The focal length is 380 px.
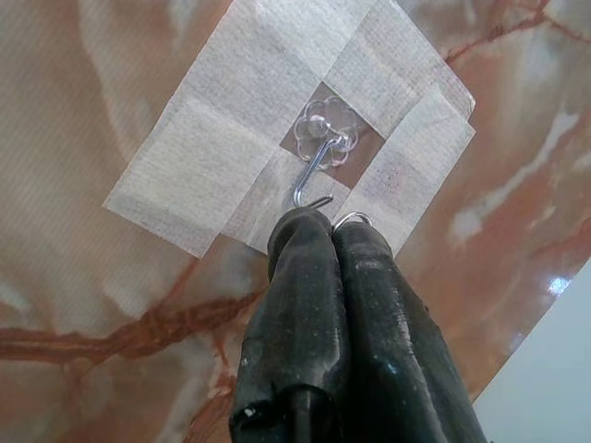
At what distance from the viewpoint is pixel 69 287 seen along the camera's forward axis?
112 mm

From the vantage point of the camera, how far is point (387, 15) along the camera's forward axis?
0.115m

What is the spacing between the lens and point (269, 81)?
0.110m

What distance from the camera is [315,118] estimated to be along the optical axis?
0.390 feet

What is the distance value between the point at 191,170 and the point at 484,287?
0.523ft

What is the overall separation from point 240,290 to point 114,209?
0.051 metres

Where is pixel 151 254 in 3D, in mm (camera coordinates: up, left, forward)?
(-14, 43, 117)

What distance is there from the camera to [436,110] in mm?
134

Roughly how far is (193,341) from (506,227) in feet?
0.495

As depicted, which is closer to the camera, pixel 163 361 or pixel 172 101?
pixel 172 101

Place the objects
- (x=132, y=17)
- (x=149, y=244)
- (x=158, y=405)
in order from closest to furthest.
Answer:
(x=132, y=17) → (x=149, y=244) → (x=158, y=405)

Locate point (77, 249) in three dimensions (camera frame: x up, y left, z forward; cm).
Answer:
(-1.1, 6.2, 10.9)

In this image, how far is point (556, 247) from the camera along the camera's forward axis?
19.9 cm

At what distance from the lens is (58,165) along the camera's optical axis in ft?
0.327

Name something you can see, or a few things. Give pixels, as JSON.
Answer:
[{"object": "wire hook", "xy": [311, 163]}, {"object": "small metal key ring", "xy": [353, 218]}]

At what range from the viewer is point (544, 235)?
0.190m

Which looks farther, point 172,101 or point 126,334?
point 126,334

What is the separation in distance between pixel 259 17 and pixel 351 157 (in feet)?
0.173
